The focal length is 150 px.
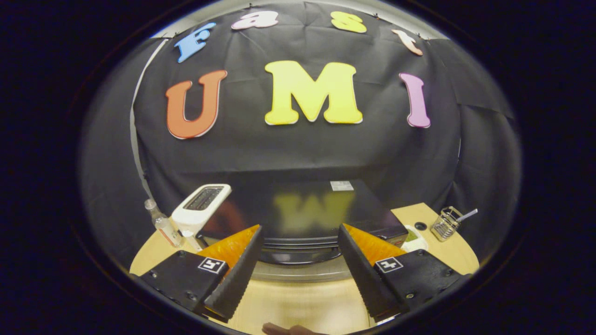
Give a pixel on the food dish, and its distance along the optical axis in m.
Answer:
[413, 238], 0.322 m

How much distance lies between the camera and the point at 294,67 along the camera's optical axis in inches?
16.47

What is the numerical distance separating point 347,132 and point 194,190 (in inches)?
26.37

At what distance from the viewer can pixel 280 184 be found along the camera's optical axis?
35.9 centimetres

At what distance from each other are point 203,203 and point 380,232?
400 millimetres

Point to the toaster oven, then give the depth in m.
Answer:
(302, 214), 0.241 m

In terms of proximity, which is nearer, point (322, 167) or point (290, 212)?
point (290, 212)

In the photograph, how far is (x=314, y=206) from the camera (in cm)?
26.3

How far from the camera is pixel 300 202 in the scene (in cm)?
27.7

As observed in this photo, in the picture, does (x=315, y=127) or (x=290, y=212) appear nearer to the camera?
(x=290, y=212)

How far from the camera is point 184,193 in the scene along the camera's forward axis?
0.512 meters

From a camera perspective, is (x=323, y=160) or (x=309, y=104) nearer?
(x=309, y=104)

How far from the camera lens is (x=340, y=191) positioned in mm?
314

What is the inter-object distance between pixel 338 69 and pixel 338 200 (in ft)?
1.730

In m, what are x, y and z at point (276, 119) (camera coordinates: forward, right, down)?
(0.472, -0.085, -0.192)

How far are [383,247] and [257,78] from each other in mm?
596

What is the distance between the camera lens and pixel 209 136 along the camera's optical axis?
18.21 inches

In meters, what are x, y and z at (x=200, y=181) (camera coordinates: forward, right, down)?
(0.507, -0.412, 0.055)

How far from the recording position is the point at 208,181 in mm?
510
